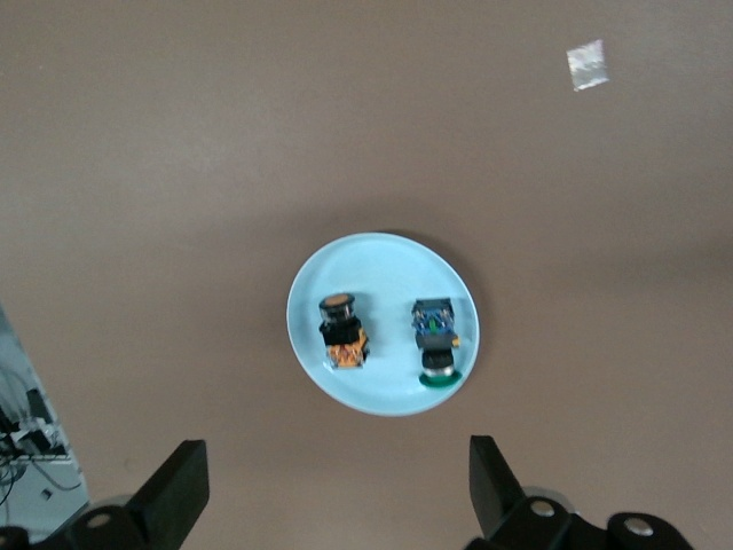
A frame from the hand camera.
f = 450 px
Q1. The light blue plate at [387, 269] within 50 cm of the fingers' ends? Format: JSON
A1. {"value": true}

